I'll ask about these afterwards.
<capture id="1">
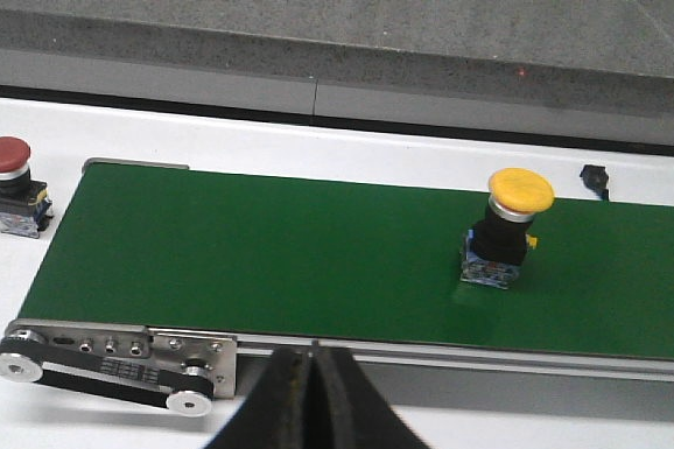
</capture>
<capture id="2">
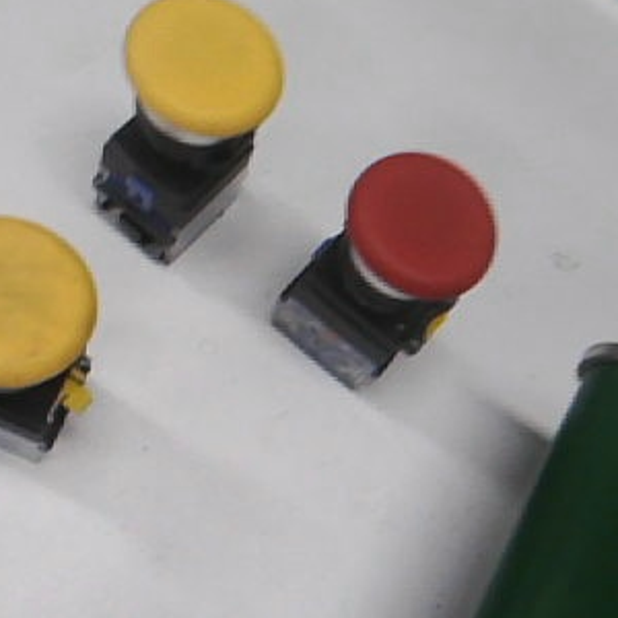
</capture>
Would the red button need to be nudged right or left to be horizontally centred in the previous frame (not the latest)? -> right
